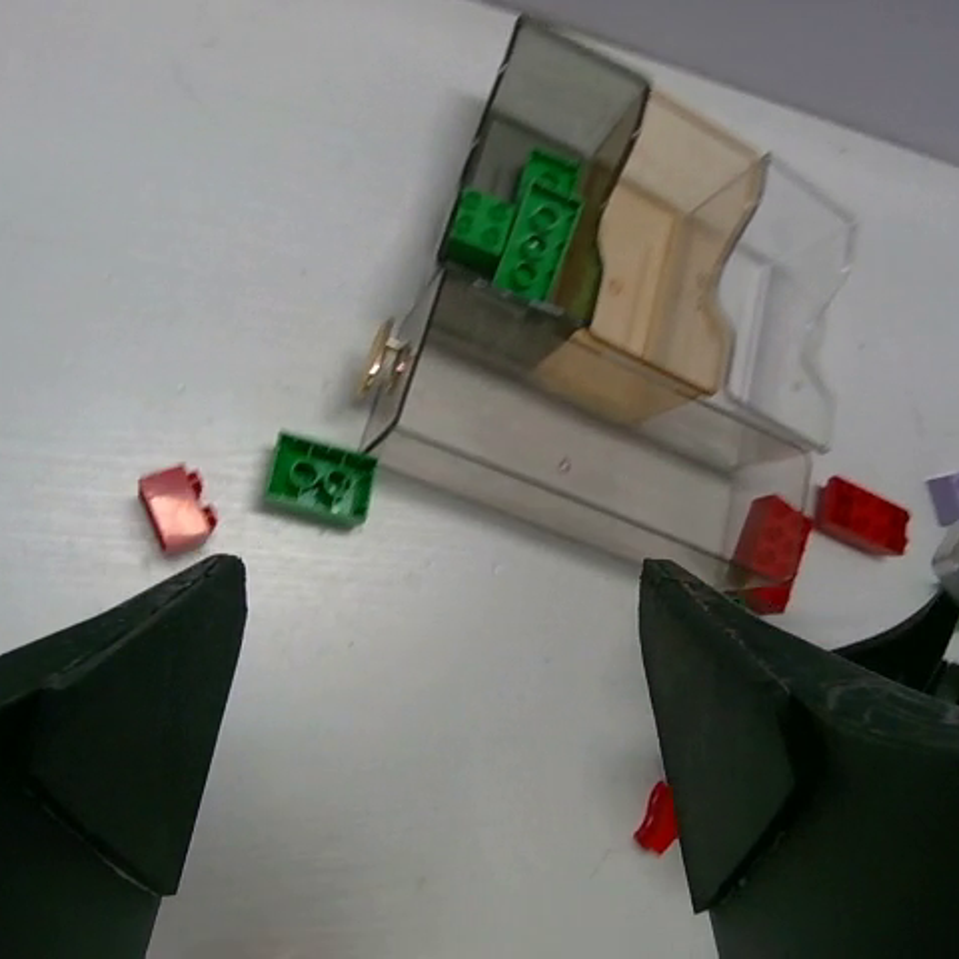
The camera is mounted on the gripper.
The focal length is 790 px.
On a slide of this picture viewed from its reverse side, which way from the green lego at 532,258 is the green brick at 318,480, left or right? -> right
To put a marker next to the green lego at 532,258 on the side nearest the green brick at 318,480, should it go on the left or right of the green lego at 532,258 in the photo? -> left
